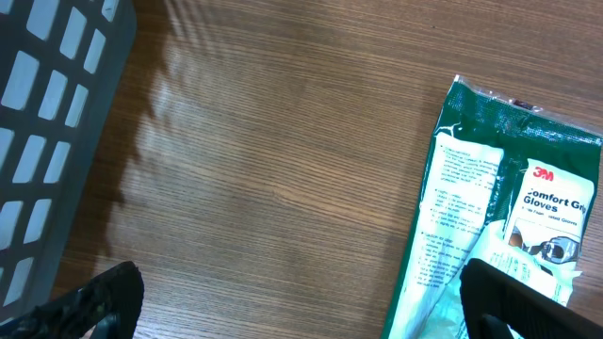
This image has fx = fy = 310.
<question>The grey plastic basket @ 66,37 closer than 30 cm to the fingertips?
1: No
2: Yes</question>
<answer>2: Yes</answer>
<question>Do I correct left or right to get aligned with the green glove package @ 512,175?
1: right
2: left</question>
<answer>1: right</answer>
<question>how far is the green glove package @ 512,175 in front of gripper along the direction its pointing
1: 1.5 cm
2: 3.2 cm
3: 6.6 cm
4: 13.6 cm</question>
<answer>4: 13.6 cm</answer>
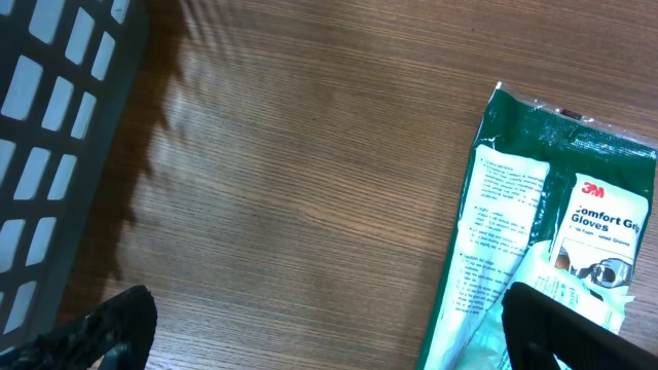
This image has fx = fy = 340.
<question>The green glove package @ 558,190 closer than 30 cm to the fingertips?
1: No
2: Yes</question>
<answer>2: Yes</answer>
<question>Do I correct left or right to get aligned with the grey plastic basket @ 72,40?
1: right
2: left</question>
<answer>2: left</answer>
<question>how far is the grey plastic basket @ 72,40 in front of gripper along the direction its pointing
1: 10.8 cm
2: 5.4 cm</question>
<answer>1: 10.8 cm</answer>
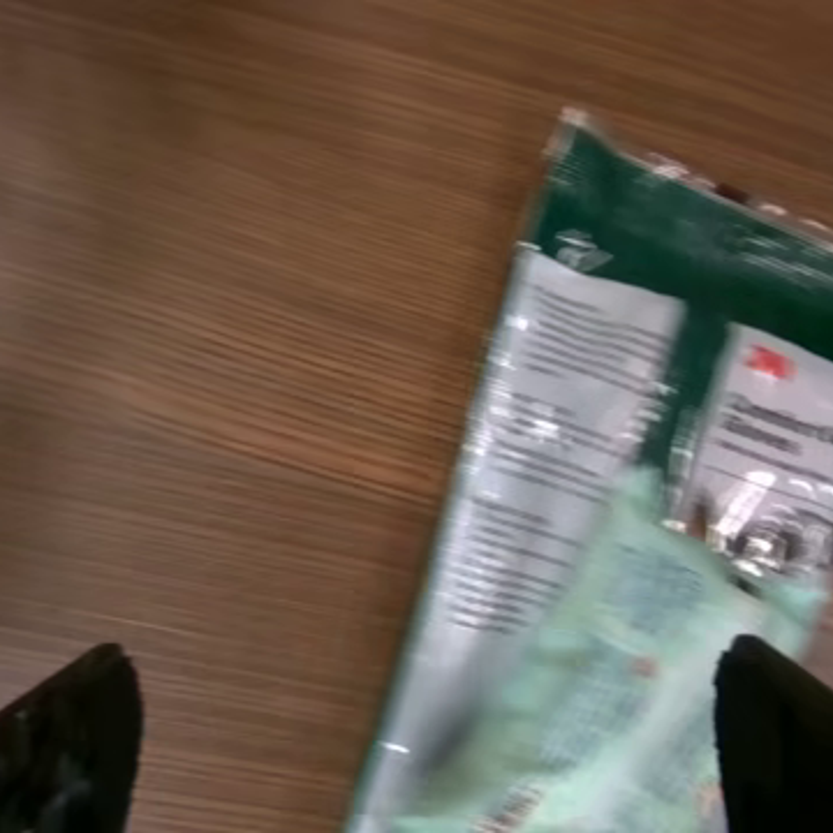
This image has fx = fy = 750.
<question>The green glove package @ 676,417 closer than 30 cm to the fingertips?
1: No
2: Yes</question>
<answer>2: Yes</answer>
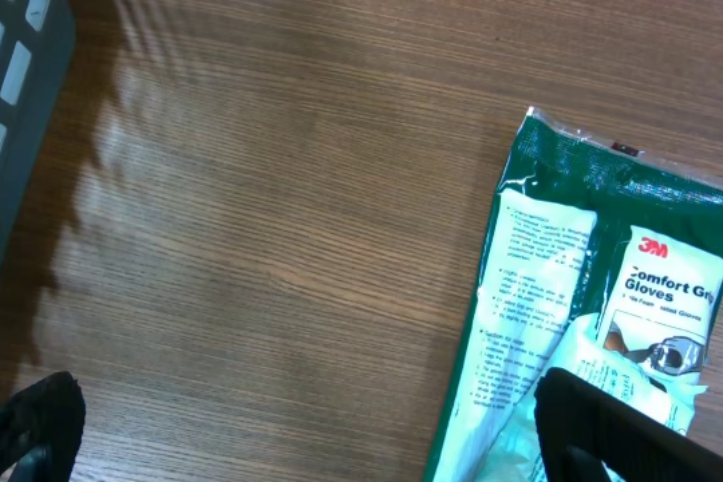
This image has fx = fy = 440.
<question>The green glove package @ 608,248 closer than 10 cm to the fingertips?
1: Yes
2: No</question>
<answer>2: No</answer>
